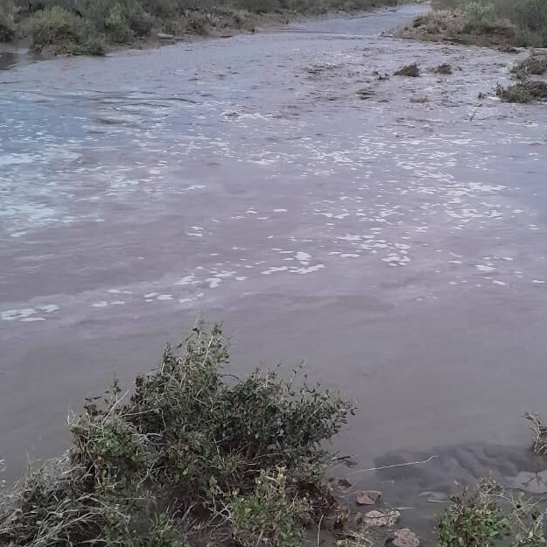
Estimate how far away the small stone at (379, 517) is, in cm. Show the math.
Edges: (362, 518), (399, 518)
Actual span ≈ 14.8 cm
Apparent span = 399 − 362 = 37 px
Focal length ≈ 790 px
Distance = focal length × actual span / apparent span = 790 × 14.8 / 37 = 316.0 cm
